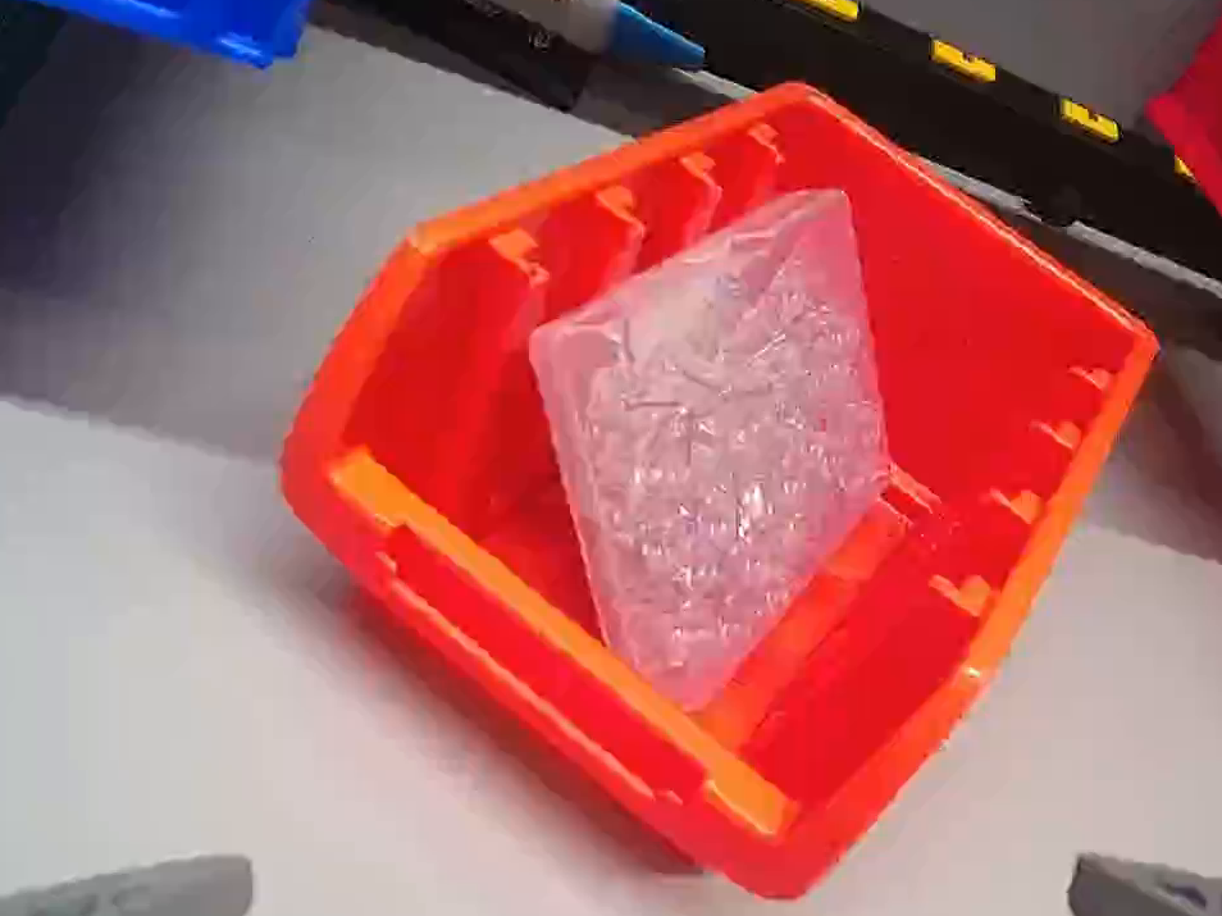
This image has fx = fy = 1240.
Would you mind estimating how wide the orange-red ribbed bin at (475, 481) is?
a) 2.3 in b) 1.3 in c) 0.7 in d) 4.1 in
d

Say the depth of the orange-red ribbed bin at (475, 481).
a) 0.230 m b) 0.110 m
a

